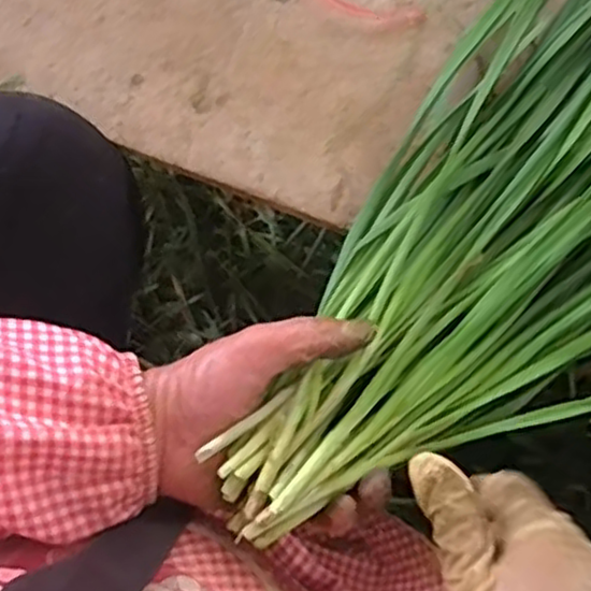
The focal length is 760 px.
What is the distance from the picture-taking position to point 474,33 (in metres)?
0.418

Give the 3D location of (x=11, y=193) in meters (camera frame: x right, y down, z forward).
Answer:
(-0.132, -0.047, 0.341)

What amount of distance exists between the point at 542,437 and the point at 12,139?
1.611 ft

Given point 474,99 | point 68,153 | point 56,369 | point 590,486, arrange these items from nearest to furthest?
1. point 56,369
2. point 68,153
3. point 474,99
4. point 590,486

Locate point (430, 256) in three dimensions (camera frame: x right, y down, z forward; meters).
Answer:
(0.065, -0.019, 0.377)

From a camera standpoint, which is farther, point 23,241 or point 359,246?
point 359,246

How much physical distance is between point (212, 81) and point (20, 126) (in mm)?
119

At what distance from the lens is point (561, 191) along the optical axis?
0.396m

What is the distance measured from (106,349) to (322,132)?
17.3 cm

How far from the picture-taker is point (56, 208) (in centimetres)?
35.6

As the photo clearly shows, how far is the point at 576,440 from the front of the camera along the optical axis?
650mm

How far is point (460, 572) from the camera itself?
307mm

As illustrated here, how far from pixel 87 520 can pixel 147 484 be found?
0.031 meters

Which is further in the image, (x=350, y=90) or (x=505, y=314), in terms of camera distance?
(x=350, y=90)

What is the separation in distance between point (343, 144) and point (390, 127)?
28 millimetres

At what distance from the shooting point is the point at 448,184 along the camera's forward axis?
39.3cm

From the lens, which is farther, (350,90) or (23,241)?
(350,90)

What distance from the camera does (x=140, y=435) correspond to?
0.332 metres

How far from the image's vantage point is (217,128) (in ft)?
1.369

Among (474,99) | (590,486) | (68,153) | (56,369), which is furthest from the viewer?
(590,486)

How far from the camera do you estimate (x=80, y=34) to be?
0.421 meters

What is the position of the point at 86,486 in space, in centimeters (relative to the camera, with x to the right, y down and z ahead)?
(-8.9, 8.1, 32.0)

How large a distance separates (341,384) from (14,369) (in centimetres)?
14.5
